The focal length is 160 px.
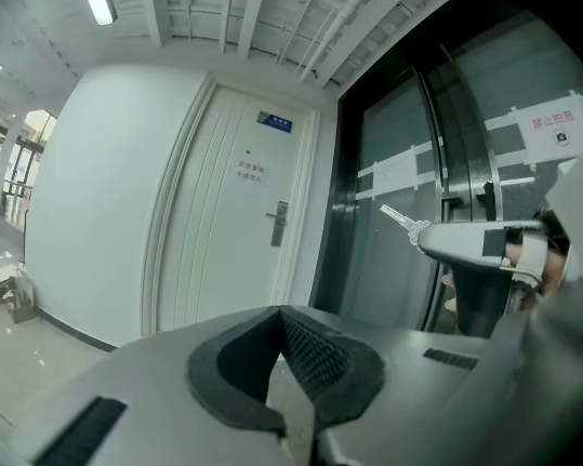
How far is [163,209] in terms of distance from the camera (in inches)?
34.54

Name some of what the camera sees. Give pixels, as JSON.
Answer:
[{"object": "key", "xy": [399, 220]}]

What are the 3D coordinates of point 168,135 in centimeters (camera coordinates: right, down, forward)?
(-85.3, -68.2, 85.2)

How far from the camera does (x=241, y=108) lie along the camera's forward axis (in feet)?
3.485

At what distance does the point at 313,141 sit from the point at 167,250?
137.1 centimetres

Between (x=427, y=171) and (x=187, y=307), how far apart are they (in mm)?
1668

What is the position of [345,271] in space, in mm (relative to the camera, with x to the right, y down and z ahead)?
(395, 285, 1156)

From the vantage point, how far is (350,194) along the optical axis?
1223 millimetres

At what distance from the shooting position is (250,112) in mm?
1087

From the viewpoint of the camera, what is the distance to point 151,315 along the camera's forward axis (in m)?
0.838

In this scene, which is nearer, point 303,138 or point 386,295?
point 386,295

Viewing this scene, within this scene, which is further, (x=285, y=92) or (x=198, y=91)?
(x=285, y=92)

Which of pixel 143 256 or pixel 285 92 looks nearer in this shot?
pixel 143 256

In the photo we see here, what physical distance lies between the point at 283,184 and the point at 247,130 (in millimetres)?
513

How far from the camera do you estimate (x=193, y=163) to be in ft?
3.160

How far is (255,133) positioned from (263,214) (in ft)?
2.096

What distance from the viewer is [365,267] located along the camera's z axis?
0.997m

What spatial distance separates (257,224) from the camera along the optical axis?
1.140m
